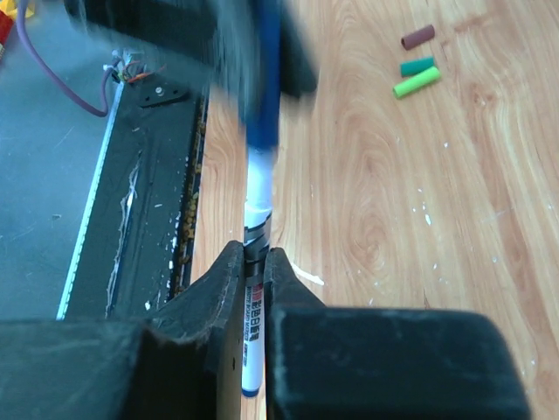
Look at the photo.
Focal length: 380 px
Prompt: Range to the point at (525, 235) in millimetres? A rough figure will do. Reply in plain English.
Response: Roughly 272 millimetres.

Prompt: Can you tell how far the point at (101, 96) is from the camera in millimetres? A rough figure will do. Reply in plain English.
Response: Roughly 505 millimetres from the viewpoint.

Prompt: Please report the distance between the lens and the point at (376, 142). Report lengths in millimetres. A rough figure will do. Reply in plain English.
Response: It's 343 millimetres away.

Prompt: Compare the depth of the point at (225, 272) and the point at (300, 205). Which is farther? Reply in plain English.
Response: The more distant is the point at (300, 205).

